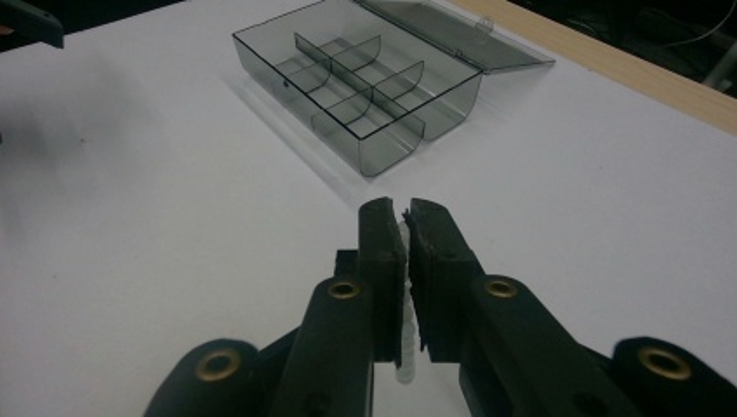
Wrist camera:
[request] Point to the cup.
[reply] not found
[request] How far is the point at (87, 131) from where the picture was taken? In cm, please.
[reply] 32 cm
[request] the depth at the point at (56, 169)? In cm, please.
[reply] 29 cm
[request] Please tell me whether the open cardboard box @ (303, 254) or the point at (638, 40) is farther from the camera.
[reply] not found
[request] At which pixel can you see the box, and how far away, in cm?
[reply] (435, 108), 27 cm
